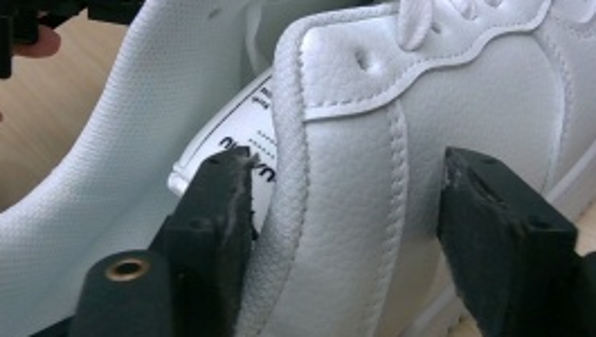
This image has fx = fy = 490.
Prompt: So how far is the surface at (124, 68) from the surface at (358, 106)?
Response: 6.2 cm

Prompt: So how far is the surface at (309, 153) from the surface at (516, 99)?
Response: 6.8 cm

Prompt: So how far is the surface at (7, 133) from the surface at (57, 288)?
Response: 22.1 cm

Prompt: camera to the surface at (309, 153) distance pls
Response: 8.4 cm

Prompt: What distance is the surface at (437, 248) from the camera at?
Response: 9.9 cm

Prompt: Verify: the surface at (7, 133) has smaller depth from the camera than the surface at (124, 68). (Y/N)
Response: N

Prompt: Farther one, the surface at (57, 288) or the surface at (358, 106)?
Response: the surface at (57, 288)

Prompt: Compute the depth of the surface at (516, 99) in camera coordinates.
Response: 12.3 cm

